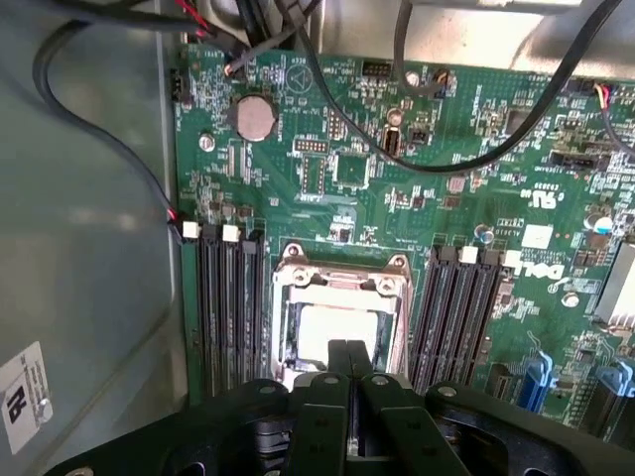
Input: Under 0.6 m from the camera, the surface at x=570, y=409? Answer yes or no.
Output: Yes.
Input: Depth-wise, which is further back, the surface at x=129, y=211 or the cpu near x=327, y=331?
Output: The farther one is the cpu near x=327, y=331.
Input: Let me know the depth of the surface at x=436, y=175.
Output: I'd say 0.191 m.
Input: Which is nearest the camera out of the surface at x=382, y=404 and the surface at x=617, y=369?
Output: I'd say the surface at x=382, y=404.
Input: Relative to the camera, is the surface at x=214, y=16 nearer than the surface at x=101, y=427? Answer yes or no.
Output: No.
